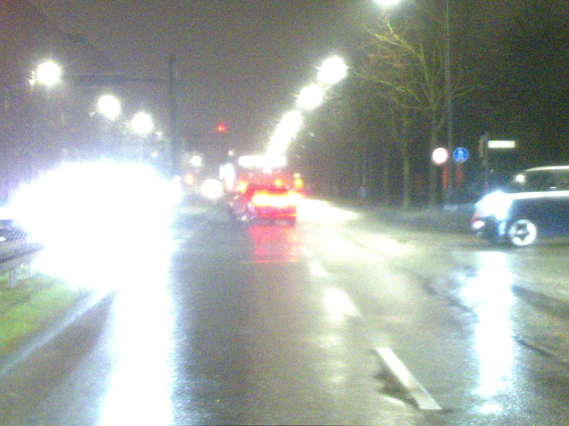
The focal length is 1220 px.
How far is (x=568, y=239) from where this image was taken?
27.8 m

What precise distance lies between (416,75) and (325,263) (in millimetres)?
34183

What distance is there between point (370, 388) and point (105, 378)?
7.02 ft

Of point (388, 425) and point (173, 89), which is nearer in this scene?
point (388, 425)

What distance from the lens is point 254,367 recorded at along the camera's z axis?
34.0ft

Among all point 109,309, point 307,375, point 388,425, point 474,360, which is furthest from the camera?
point 109,309

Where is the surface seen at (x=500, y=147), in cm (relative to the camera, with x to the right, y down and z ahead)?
(813, -247, 4593)

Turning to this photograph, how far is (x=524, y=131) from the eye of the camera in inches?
1814

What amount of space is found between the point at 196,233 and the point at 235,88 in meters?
5.17

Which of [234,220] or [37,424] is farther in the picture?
[234,220]

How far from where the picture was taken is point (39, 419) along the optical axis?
26.8 feet

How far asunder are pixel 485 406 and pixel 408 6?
48678 mm

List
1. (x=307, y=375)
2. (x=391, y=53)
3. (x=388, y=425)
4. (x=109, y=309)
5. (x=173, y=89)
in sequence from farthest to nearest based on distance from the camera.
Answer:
(x=391, y=53) > (x=173, y=89) > (x=109, y=309) > (x=307, y=375) > (x=388, y=425)

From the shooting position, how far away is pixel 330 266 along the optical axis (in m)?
22.6

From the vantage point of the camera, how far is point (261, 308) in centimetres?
1529

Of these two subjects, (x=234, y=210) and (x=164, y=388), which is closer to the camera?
(x=164, y=388)

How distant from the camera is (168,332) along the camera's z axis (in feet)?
42.2

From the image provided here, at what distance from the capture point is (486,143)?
5259cm

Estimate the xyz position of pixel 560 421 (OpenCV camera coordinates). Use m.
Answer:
(1.82, 1.37, 8.09)

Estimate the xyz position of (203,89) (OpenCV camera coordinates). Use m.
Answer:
(-2.78, -4.23, 42.02)

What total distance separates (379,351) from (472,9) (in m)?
46.8

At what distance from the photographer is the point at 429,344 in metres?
12.1

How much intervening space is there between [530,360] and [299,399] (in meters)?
2.72
